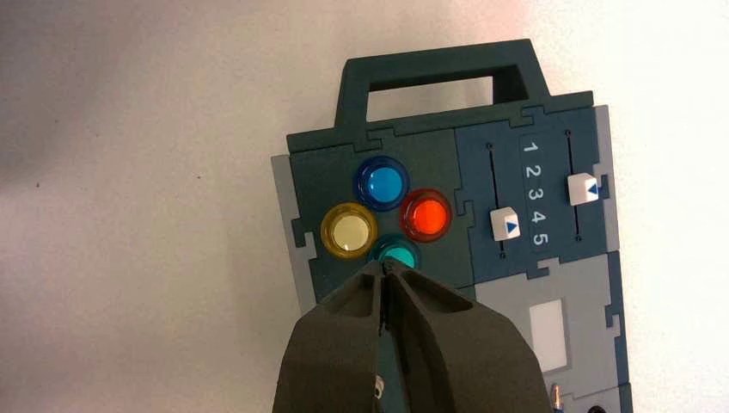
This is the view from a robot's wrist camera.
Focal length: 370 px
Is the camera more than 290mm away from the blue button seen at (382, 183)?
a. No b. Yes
a. No
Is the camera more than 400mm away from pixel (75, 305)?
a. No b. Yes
a. No
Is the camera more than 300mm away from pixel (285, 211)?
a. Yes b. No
b. No
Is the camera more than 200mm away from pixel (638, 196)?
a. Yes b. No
a. Yes
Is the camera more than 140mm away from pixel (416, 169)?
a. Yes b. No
a. Yes
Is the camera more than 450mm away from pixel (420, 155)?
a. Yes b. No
b. No
